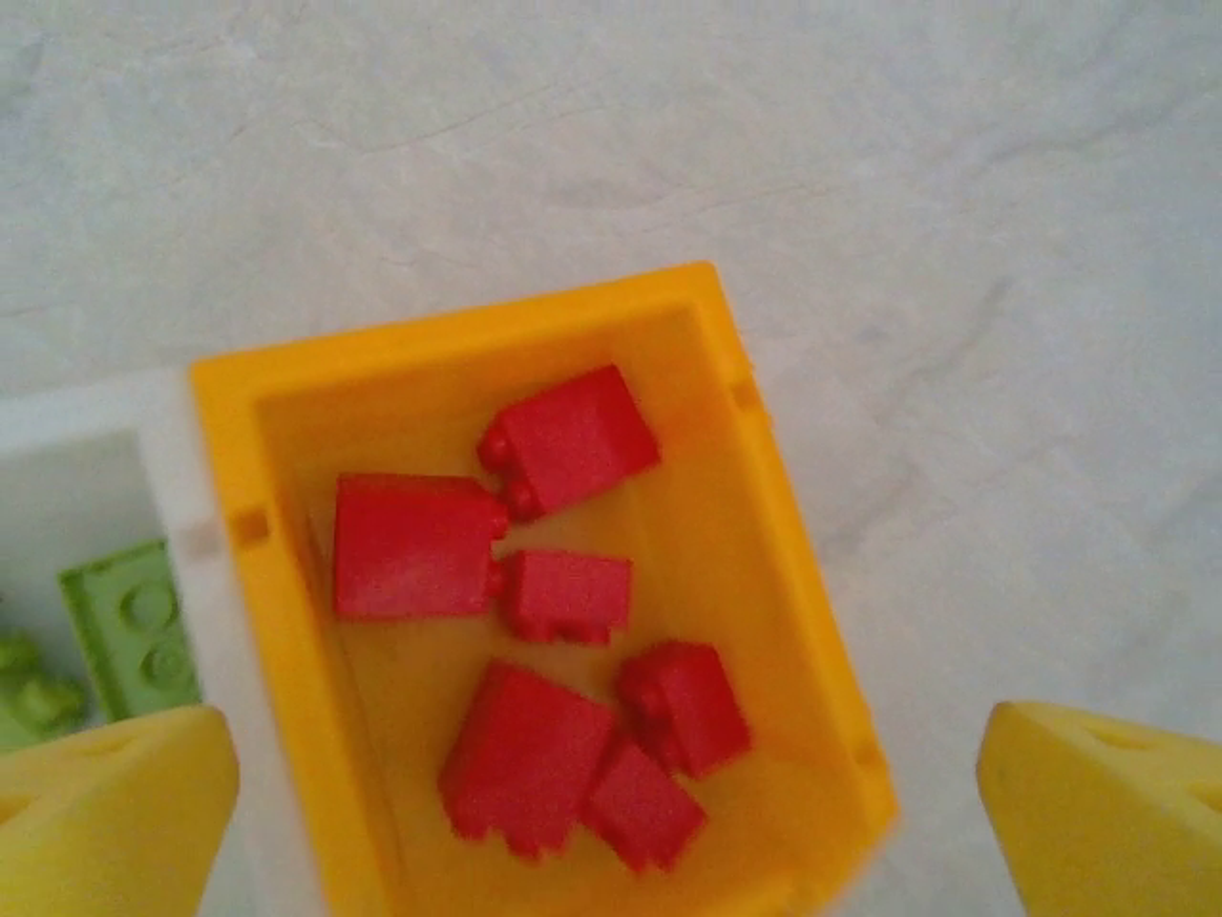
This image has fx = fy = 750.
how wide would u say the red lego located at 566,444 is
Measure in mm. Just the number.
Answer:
42
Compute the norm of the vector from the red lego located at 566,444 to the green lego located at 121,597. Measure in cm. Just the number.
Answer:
12.1
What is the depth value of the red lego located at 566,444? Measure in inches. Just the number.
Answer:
8.2
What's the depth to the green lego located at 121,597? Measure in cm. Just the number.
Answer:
19.0
